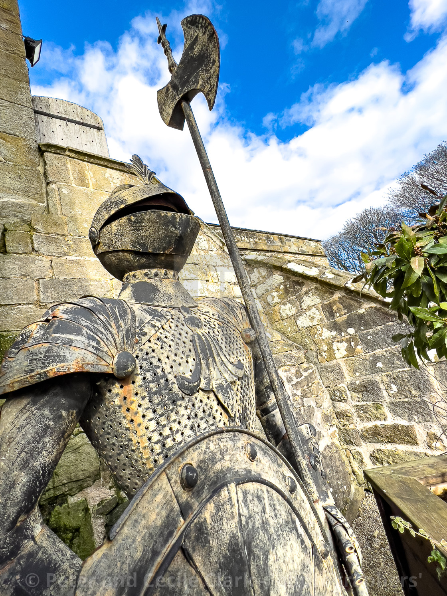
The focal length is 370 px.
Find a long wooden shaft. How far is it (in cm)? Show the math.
Pixel: (250, 305)
Edges: (184, 99), (316, 501)
Size in the image = √((316 - 184)² + (501 - 99)²) = 423 px
Actual size ≈ 110.9 cm
Depth = focal length · actual size / size in the image = 370 · 110.9 / 423 = 97.0 cm
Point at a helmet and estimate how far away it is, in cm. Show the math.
Pixel: (143, 226)
Edges: (95, 252), (185, 204)
Size in the image = √((185 - 95)² + (252 - 204)²) = 102 px
Actual size ≈ 27.5 cm
Depth = focal length · actual size / size in the image = 370 · 27.5 / 102 = 99.8 cm
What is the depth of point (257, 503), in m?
0.68
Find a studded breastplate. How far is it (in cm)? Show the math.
Pixel: (173, 388)
Edges: (105, 461), (241, 311)
Size in the image = √((241 - 105)² + (461 - 311)²) = 202 px
Actual size ≈ 44.9 cm
Depth = focal length · actual size / size in the image = 370 · 44.9 / 202 = 82.2 cm
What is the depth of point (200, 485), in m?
0.66
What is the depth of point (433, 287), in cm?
104.0
